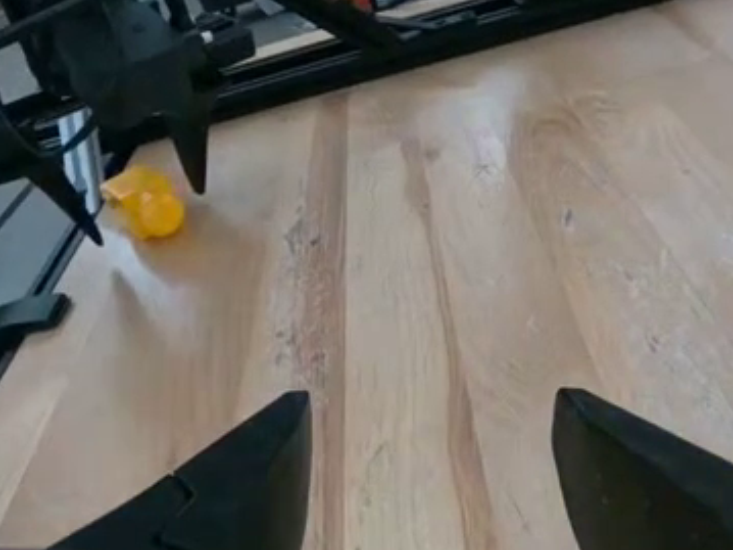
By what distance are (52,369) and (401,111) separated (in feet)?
0.91

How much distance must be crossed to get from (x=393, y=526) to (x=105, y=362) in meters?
0.18

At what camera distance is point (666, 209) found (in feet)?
0.97

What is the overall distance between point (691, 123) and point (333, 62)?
0.28 m

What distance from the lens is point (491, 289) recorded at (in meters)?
0.28

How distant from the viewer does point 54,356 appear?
0.34 m

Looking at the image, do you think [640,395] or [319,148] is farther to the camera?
[319,148]

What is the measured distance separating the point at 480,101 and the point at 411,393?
25.7 cm

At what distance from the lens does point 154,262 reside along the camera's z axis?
38.7 centimetres

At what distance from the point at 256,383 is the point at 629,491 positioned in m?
0.22

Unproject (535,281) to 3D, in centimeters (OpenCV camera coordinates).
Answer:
(7.2, 0.3, 28.2)

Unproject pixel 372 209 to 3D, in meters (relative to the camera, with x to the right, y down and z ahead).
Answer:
(0.003, -0.036, 0.368)

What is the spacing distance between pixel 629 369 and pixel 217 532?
20.2 cm

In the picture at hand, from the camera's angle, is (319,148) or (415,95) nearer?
(319,148)

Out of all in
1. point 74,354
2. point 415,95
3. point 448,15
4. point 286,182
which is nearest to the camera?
point 74,354

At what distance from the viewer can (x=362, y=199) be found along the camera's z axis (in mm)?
379

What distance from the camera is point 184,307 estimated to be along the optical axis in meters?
0.34

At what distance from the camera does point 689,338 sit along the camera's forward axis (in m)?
0.23

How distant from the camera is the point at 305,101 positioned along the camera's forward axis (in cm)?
53.1

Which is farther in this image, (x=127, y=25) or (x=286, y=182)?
(x=286, y=182)

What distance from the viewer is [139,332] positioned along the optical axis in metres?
0.33

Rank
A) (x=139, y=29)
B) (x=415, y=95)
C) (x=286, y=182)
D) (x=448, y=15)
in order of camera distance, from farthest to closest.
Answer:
(x=448, y=15) > (x=415, y=95) > (x=286, y=182) > (x=139, y=29)

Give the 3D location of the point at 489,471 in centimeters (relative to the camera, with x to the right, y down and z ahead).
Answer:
(4.0, 6.4, 21.3)
